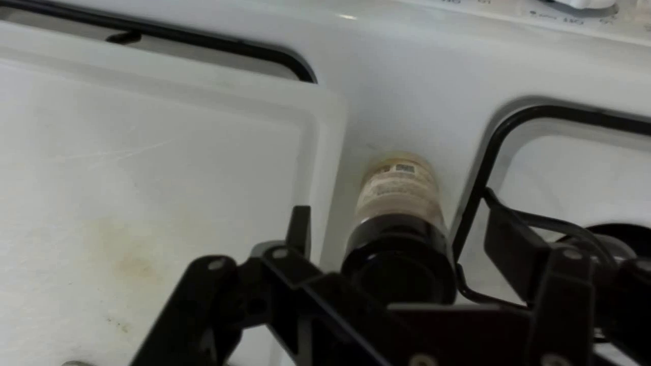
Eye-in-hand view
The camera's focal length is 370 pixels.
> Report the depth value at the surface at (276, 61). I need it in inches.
Maybe 8.4 inches.
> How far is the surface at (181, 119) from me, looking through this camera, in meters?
I'd say 0.205 meters.
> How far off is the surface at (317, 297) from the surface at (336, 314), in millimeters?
Around 7 millimeters, point to point.
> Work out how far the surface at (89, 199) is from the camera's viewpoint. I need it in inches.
Looks like 9.4 inches.
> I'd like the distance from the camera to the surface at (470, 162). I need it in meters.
Roughly 0.221 meters from the viewpoint.
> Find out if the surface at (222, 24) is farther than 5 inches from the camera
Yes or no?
yes
